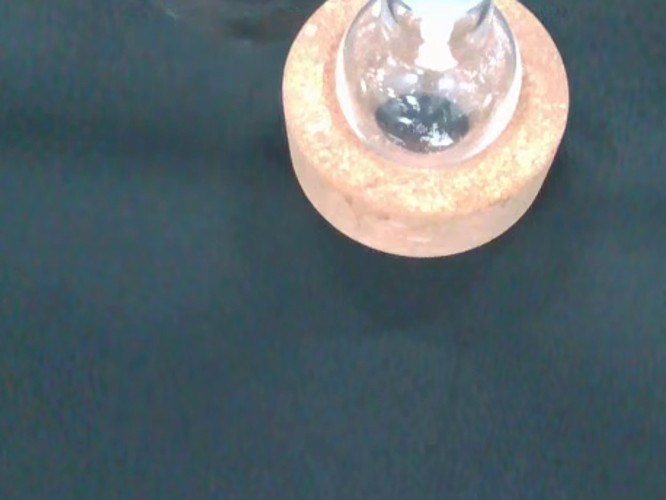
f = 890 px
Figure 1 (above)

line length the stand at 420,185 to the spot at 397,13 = 0.043 meters.
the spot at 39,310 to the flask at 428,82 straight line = 0.120 meters.
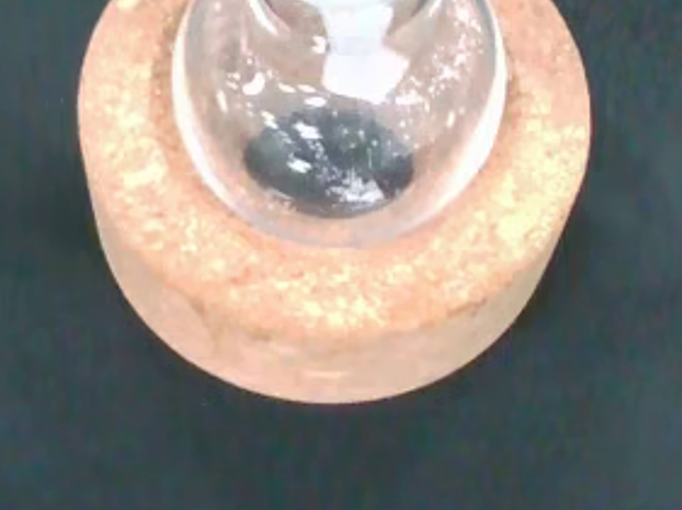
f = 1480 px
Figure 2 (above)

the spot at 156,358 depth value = 0.235 meters.
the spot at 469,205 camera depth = 0.218 meters.
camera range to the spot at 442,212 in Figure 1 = 0.225 meters.
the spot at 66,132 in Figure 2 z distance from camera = 0.252 meters.
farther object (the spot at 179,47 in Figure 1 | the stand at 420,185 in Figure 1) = The spot at 179,47 in Figure 1.
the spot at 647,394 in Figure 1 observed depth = 0.234 meters.
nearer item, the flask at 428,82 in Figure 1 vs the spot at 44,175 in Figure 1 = The flask at 428,82 in Figure 1.
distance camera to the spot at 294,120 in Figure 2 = 0.212 meters.
